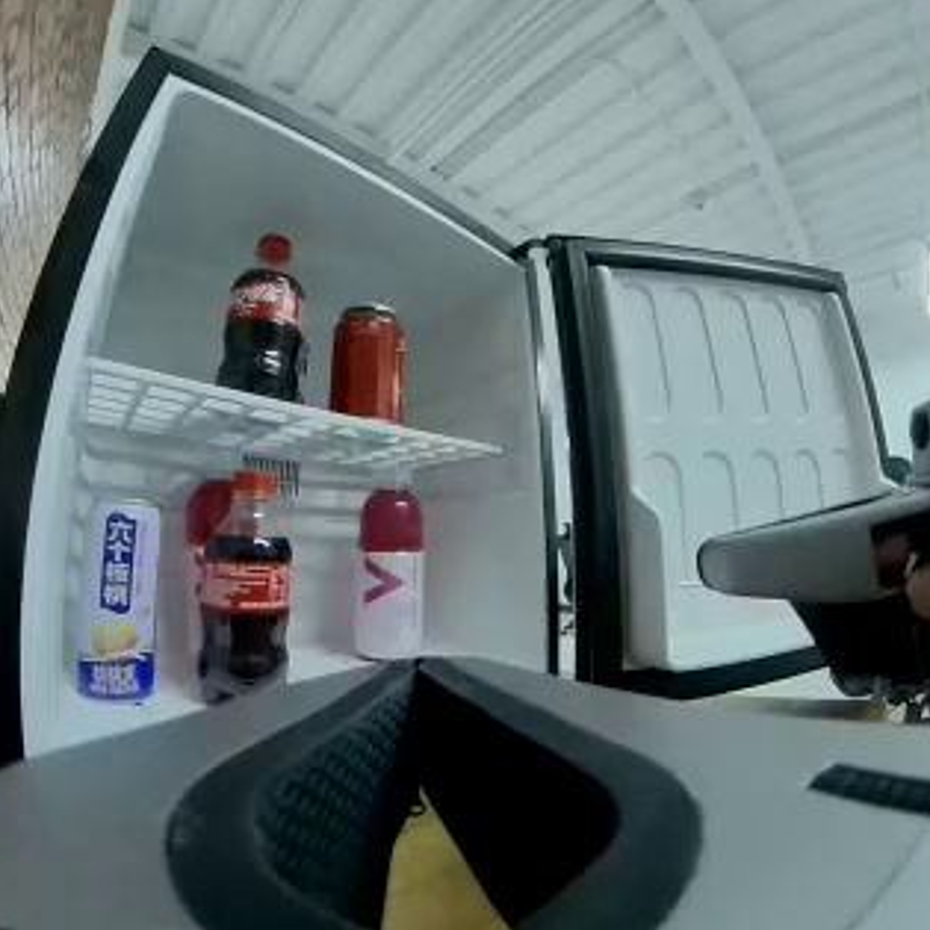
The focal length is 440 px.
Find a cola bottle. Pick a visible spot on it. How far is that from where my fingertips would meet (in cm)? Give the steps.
Where the fingertips would meet: pixel (432, 637), depth ≈ 11.0 cm
Cola bottle: pixel (267, 349), depth ≈ 31.8 cm
Forward = object depth - fingertip depth = 31.8 - 11.0 = 20.8 cm
Right of the fingertips ≈ -10.7 cm
Down from the fingertips ≈ -11.5 cm
Total distance = √(forward² + right² + down²) = √(20.8² + (-10.7)² + (-11.5)²) = 26.1 cm
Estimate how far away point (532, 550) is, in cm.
39.2
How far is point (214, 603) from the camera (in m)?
0.263
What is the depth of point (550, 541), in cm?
38.9
